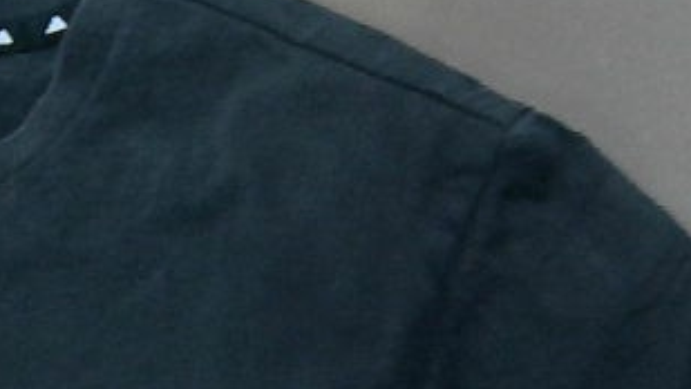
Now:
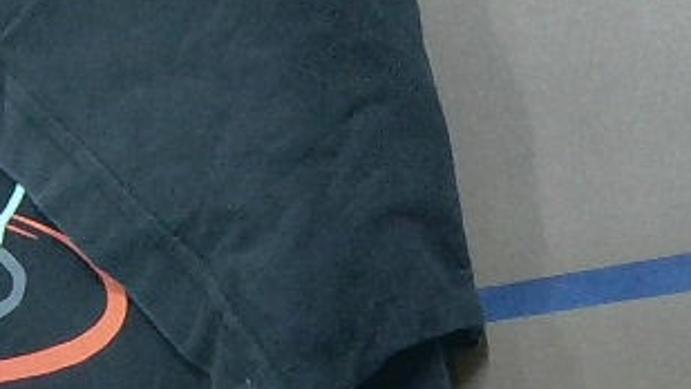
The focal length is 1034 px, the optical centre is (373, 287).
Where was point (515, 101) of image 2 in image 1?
out of view
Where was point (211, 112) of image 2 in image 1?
out of view
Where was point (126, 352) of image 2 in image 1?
out of view
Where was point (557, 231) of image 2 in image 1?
out of view
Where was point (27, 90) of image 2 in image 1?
out of view
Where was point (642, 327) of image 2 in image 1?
out of view
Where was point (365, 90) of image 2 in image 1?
out of view
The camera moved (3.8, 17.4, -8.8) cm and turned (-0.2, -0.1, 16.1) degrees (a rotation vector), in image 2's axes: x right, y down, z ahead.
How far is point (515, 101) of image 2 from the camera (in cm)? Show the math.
Same point in image 1: out of view, so can't triangulate
Depth by eye ≈ 29.6 cm
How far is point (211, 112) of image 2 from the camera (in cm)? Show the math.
Same point in image 1: out of view, so can't triangulate
Depth by eye ≈ 32.0 cm
